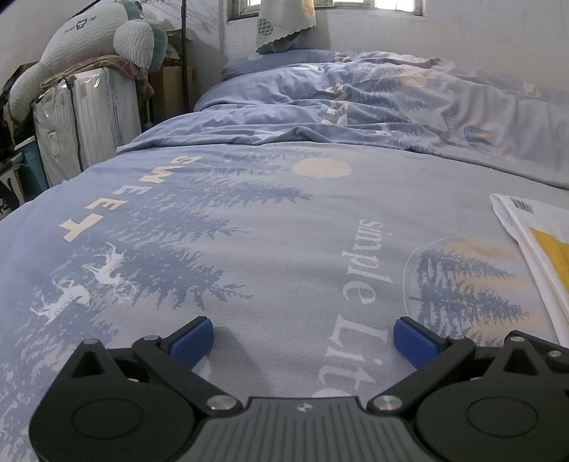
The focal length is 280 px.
<question>Say the depth of the point at (494, 318).</question>
<answer>about 5.3 inches</answer>
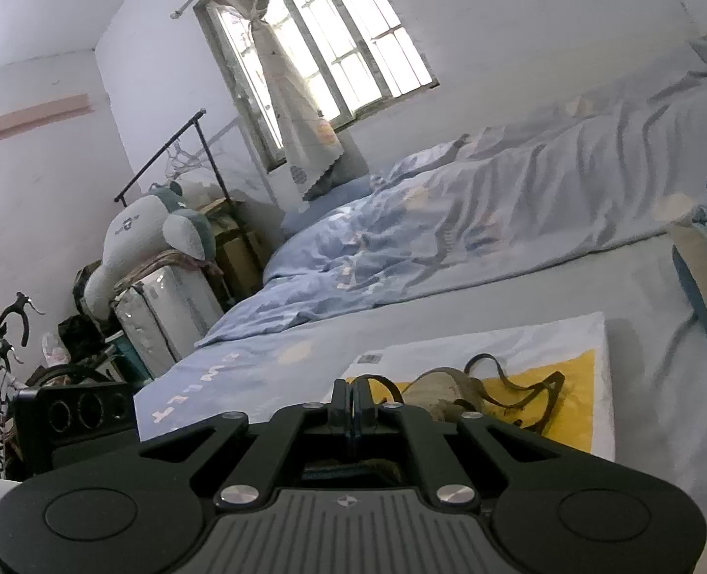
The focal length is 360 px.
<question>Say the depth of the point at (177, 219).</question>
<answer>about 54.9 inches</answer>
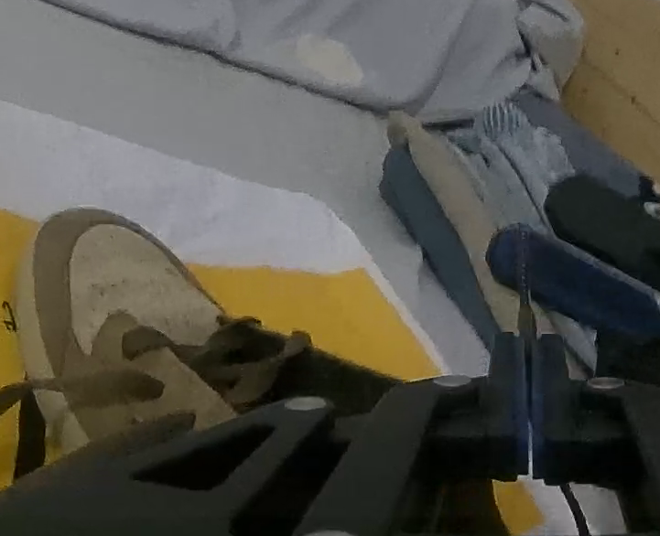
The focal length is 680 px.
<question>Say the depth of the point at (499, 115).</question>
<answer>about 24.9 inches</answer>
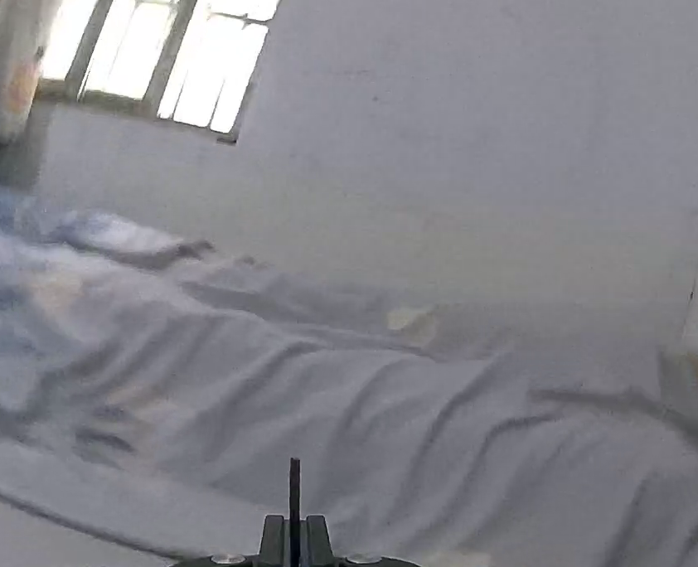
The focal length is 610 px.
<question>Say the depth of the point at (506, 533).</question>
<answer>about 28.3 inches</answer>
